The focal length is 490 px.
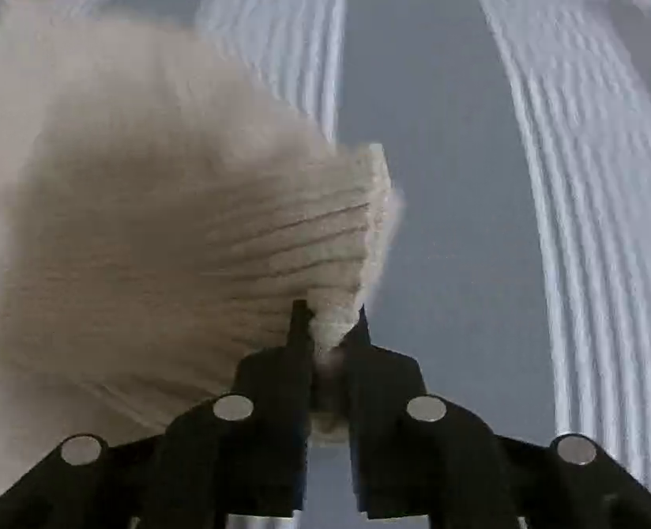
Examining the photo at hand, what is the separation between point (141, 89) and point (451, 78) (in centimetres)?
15.4

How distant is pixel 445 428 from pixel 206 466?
0.122 ft

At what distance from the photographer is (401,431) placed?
7.7 centimetres

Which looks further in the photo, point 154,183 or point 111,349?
point 154,183

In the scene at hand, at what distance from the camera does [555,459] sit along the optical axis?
0.07 metres

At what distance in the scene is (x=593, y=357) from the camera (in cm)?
16.6

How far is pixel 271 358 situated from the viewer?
9.6cm

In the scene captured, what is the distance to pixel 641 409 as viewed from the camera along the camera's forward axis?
0.508 feet

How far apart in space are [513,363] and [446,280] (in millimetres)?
41

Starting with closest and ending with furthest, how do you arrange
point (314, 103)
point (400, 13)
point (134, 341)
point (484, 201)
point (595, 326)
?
1. point (134, 341)
2. point (595, 326)
3. point (484, 201)
4. point (314, 103)
5. point (400, 13)

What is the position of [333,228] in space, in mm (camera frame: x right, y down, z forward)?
(2, -10, 138)

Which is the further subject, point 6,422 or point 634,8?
point 634,8

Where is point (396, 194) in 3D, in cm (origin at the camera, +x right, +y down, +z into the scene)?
(3.0, -2.9, 20.1)

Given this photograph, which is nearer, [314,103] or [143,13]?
[314,103]

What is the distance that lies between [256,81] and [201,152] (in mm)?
51

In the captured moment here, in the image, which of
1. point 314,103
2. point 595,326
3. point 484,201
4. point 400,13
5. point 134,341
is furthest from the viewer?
point 400,13

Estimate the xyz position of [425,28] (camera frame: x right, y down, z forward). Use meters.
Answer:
(0.058, -0.134, 0.253)

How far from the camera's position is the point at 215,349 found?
0.470 feet

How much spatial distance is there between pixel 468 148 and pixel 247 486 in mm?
183

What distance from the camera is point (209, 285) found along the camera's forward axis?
0.497ft

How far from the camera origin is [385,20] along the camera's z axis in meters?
0.26

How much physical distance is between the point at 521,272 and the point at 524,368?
0.130 feet

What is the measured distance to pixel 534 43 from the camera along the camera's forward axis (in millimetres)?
246
